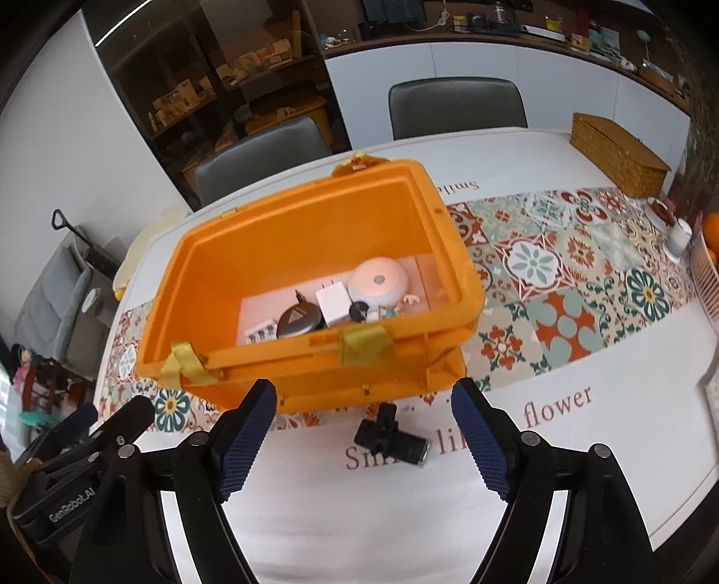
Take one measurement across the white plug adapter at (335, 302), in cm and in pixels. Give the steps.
Actual span ~ 3.6 cm
Edge pixels: (320, 308), (350, 298)
Apparent span = sqrt((350 - 320)**2 + (308 - 298)**2) = 32 px
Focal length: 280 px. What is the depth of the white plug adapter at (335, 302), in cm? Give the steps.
Depth = focal length * actual span / apparent span = 280 * 3.6 / 32 = 31.5 cm
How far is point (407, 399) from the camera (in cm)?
27.3
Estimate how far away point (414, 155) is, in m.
0.527
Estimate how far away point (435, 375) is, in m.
0.259
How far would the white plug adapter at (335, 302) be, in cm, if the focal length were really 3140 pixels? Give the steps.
Depth = focal length * actual span / apparent span = 3140 * 3.6 / 32 = 353.2 cm
